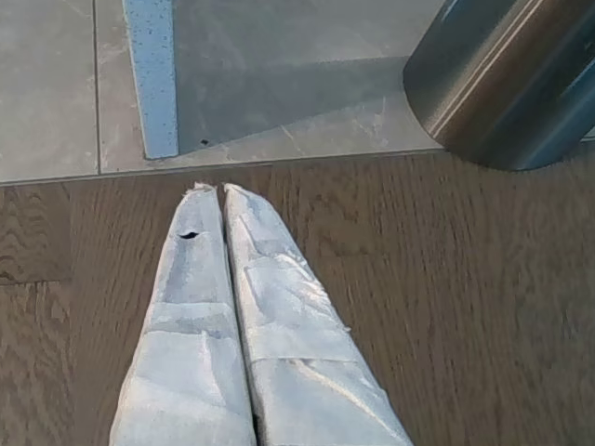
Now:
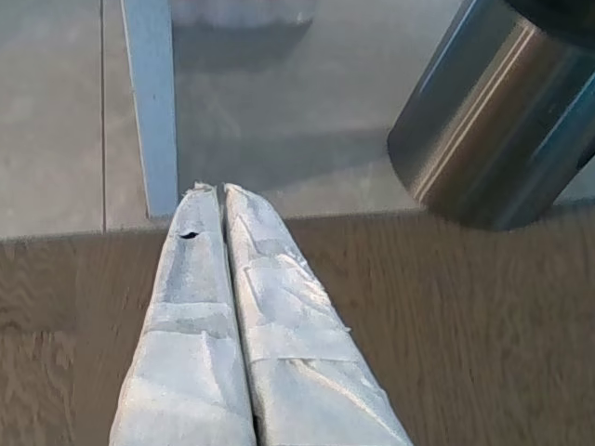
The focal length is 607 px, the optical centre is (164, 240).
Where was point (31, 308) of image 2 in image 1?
[23, 257]
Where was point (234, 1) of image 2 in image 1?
out of view
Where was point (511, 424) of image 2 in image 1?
[522, 374]
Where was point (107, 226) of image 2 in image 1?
[102, 168]
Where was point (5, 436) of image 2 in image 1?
[1, 391]
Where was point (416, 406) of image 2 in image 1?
[425, 357]
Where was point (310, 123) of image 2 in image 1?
[319, 52]
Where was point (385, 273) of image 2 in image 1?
[396, 218]
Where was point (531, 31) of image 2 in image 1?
out of view
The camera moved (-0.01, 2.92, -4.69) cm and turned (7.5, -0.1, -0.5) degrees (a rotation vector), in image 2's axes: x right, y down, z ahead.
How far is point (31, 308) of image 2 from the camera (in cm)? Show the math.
In image 1: (23, 257)
Lens distortion: small
Without the rotation = (23, 257) rotated by (-7.5, 0.1, 0.5) degrees = (22, 336)
Shift in y = 336 - 308 = 28 px
Pixels from centre = 336 - 240 = 96 px
Depth = (focal length * move down - pixels from centre * move ahead) / shift = (607 * 2.92 - 96 * (-4.69)) / 28 = (1772.44 - (-450.24)) / 28 = 2222.68 / 28 = 79.4 cm
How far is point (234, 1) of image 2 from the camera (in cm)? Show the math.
In image 1: out of view, so can't triangulate
Depth by eye ~ 96.8 cm
